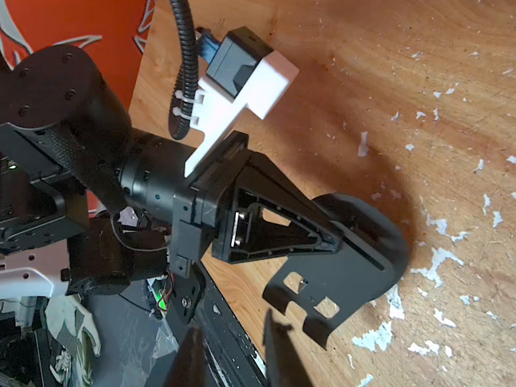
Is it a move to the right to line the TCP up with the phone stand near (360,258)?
yes
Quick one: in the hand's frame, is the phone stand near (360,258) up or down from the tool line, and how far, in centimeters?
down by 8.2
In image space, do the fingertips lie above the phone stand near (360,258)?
no
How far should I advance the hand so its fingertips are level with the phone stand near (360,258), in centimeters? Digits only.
11.9
